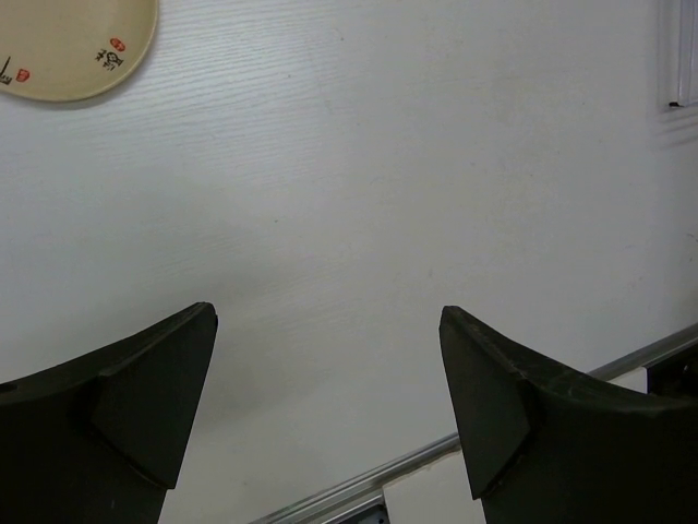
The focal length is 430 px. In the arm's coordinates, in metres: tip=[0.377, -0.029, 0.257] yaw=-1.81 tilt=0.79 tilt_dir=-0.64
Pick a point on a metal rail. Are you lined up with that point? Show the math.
Metal rail: pixel (354, 496)
Where the gripper would land, going straight down: (234, 241)
Gap right in the image ≈ 0.122 m
Gap up in the image ≈ -0.292 m
Image right, in the arm's axes = (cos(yaw), sin(yaw)) = (cos(-1.81), sin(-1.81)) = (-0.237, -0.972)
Image up, in the arm's axes = (-sin(yaw), cos(yaw)) = (0.972, -0.237)
Move = gap right · image right + gap up · image up = 0.122 · (-0.237, -0.972) + (-0.292) · (0.972, -0.237) = (-0.313, -0.049) m
New position = tip + move = (0.377, -0.029) + (-0.313, -0.049) = (0.064, -0.078) m
Distance to move = √((-0.313)² + (-0.049)²) = 0.317 m
Lined up (within 0.02 m)? 0.317 ≥ 0.02, so no
